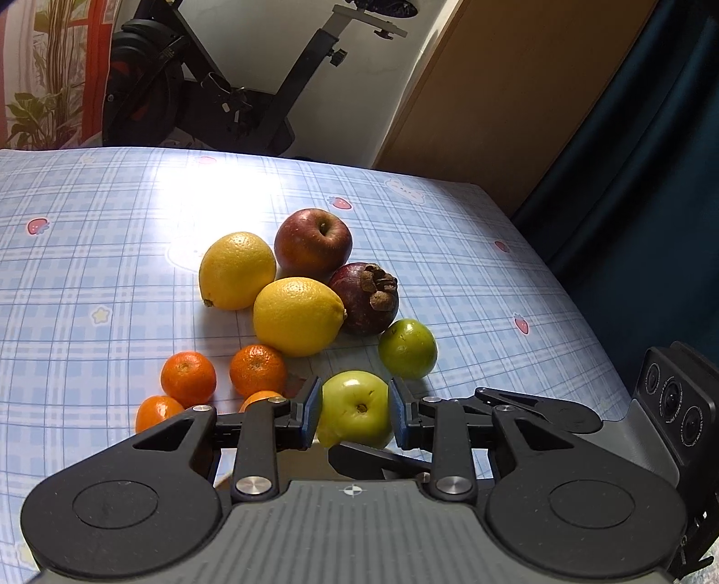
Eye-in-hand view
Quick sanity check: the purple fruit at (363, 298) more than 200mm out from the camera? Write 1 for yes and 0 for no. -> 1
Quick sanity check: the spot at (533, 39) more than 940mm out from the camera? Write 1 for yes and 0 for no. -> 0
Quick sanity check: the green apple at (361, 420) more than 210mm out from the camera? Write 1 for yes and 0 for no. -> 0
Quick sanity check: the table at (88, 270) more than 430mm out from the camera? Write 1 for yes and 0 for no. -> 0
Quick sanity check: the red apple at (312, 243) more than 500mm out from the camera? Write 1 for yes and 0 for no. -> 0
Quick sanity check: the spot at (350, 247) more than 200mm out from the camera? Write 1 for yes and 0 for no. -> 1
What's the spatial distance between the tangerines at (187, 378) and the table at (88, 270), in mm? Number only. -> 148
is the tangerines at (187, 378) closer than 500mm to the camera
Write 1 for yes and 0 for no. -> 1
